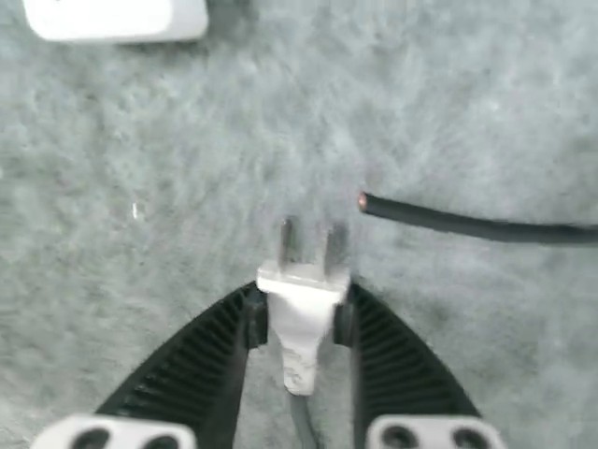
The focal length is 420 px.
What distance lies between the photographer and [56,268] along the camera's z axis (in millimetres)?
147

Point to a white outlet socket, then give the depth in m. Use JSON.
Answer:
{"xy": [112, 19], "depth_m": 0.100}

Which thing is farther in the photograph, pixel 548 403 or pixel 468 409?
pixel 548 403

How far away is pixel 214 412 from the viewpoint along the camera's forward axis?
8.6 cm

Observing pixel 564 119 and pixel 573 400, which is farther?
pixel 573 400

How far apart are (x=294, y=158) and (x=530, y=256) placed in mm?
73

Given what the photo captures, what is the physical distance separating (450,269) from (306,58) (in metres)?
0.074

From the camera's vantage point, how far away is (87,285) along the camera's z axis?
14.8 centimetres

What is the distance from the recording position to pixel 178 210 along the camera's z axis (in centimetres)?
13.0

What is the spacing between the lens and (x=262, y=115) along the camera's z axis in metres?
0.114

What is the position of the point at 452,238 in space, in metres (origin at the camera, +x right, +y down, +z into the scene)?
(0.046, 0.005, 0.123)

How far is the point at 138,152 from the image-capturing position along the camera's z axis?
123 mm

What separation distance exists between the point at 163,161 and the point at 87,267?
51mm

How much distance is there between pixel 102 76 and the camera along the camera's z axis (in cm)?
11.5

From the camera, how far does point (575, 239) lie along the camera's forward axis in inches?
4.54

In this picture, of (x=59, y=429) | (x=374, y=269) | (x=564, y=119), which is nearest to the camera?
(x=59, y=429)

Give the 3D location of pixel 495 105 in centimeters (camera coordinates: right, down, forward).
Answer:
(5.0, -2.9, 10.6)

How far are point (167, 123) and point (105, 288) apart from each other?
0.066m

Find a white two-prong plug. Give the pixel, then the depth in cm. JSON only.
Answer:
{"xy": [301, 280], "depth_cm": 12.1}
